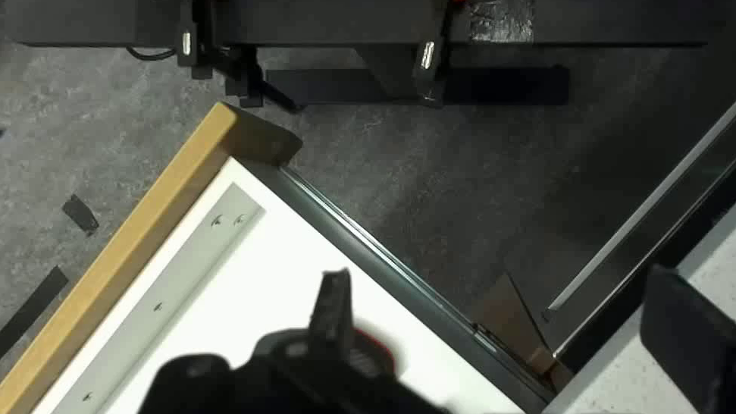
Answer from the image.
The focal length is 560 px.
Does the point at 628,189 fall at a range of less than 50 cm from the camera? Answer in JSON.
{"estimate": false}
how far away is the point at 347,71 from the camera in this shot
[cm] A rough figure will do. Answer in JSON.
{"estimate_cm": 116}
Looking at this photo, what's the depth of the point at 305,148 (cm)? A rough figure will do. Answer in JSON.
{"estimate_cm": 124}
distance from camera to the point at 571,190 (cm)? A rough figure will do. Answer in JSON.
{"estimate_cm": 114}
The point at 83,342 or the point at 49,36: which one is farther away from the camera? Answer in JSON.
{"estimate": "point at 49,36"}
